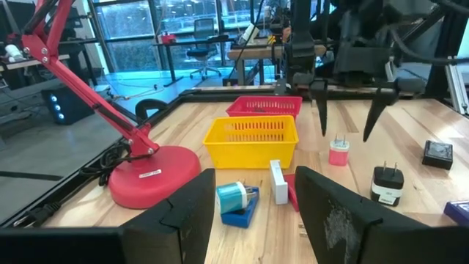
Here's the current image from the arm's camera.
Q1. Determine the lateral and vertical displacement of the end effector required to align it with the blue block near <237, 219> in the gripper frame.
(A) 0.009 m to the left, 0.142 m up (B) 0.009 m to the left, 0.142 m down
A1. B

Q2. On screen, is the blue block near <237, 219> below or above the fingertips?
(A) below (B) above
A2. A

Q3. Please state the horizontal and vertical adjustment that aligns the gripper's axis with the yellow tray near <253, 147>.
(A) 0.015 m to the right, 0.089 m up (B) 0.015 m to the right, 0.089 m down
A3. B

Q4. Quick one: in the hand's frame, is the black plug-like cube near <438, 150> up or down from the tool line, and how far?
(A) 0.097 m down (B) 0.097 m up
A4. A

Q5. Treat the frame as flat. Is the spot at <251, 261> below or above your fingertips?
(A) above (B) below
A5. B

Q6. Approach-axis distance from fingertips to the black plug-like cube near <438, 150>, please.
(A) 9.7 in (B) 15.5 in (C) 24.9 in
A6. A

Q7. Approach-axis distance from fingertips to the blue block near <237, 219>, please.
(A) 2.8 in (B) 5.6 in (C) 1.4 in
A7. B

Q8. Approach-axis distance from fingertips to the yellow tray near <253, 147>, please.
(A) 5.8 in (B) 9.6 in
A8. B

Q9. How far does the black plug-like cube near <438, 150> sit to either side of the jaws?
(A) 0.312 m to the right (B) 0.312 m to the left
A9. A

